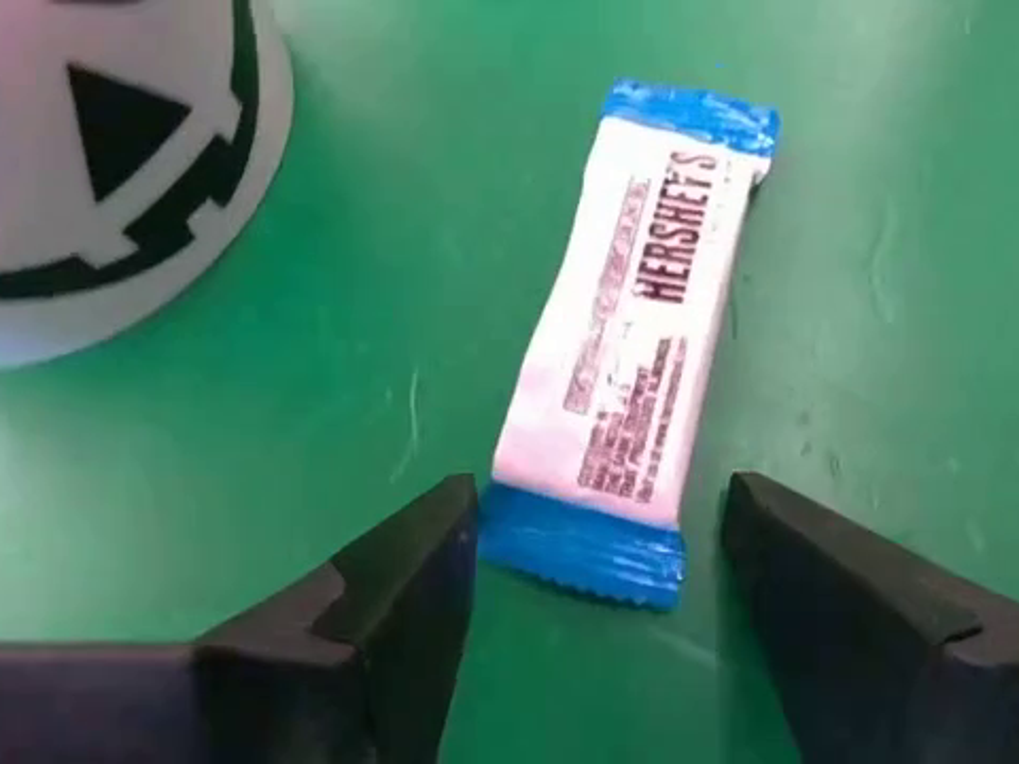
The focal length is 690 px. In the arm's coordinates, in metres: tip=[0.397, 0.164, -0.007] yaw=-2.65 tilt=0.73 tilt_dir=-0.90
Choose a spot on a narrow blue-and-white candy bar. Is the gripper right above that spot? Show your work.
Narrow blue-and-white candy bar: pixel (631, 340)
Where the gripper would land: (613, 507)
Gap right in the picture ≈ 0.005 m
Gap up in the picture ≈ 0.024 m
Picture right, in the arm's axes = (cos(yaw), sin(yaw)) = (cos(-2.65), sin(-2.65)) = (-0.882, -0.472)
Picture up, in the arm's axes = (-sin(yaw), cos(yaw)) = (0.472, -0.882)
Move = gap right × picture right + gap up × picture up = 0.005 × (-0.882, -0.472) + 0.024 × (0.472, -0.882) = (0.007, -0.024) m
Goal = tip + move = (0.397, 0.164) + (0.007, -0.024) = (0.404, 0.140) m
Length of the move = √(0.007² + (-0.024)²) = 0.025 m
Lined up (within 0.02 m)? 0.025 ≥ 0.02, so no
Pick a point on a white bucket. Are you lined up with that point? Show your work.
White bucket: pixel (58, 192)
Where the gripper would land: (613, 507)
Gap right in the picture ≈ -0.080 m
Gap up in the picture ≈ 0.044 m
Picture right, in the arm's axes = (cos(yaw), sin(yaw)) = (cos(-2.65), sin(-2.65)) = (-0.882, -0.472)
Picture up, in the arm's axes = (-sin(yaw), cos(yaw)) = (0.472, -0.882)
Move = gap right × picture right + gap up × picture up = -0.080 × (-0.882, -0.472) + 0.044 × (0.472, -0.882) = (0.091, -0.001) m
Goal = tip + move = (0.397, 0.164) + (0.091, -0.001) = (0.488, 0.163) m
Length of the move = √(0.091² + (-0.001)²) = 0.091 m
Lined up (within 0.02 m)? 0.091 ≥ 0.02, so no
